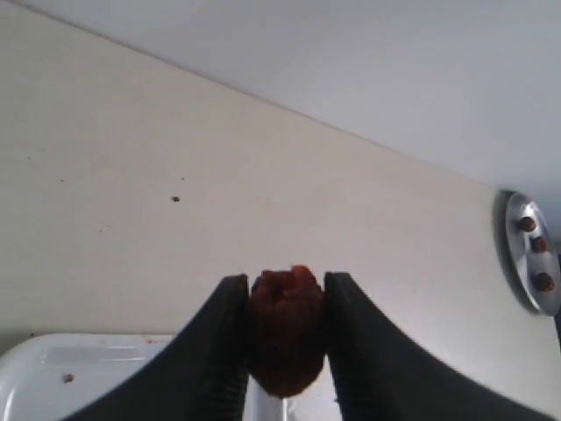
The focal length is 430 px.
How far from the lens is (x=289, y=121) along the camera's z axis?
0.44 m

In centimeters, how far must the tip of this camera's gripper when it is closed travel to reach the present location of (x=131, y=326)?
18.7

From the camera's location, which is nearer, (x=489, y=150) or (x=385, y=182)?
(x=385, y=182)

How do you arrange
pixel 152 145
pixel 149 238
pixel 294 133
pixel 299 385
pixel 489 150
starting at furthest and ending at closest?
pixel 489 150 > pixel 294 133 > pixel 152 145 > pixel 149 238 > pixel 299 385

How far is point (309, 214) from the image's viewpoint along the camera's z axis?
1.365ft

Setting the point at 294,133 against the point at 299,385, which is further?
the point at 294,133

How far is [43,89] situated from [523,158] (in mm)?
604

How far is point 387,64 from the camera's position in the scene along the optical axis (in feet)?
1.24

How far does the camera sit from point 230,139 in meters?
0.38

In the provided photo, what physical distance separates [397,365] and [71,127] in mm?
273

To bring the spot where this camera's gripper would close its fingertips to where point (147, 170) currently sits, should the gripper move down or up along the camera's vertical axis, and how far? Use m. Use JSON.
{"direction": "up", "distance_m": 0.047}

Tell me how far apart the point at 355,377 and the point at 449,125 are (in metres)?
0.47

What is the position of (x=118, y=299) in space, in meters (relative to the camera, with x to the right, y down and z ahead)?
(-0.100, 0.068, 0.273)

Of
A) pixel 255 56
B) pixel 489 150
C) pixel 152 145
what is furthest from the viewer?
pixel 489 150

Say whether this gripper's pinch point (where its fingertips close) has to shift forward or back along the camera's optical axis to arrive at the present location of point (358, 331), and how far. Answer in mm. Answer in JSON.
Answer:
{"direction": "back", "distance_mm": 35}

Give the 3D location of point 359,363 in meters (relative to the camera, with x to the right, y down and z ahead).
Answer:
(0.014, 0.031, 0.078)

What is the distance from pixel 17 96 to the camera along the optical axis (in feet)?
0.88

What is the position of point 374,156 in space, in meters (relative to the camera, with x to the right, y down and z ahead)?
(0.117, -0.042, 0.524)

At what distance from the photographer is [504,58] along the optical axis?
384 millimetres

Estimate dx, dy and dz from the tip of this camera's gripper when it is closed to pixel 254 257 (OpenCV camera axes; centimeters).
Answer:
(-2.1, 2.3, 23.5)

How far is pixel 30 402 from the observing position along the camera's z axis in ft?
0.74

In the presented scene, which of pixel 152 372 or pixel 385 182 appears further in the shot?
pixel 385 182

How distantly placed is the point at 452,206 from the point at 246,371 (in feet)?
1.89

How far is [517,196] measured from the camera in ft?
2.52

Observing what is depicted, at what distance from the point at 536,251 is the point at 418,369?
0.85 m

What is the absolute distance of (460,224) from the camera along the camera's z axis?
62.3cm

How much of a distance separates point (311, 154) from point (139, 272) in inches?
8.72
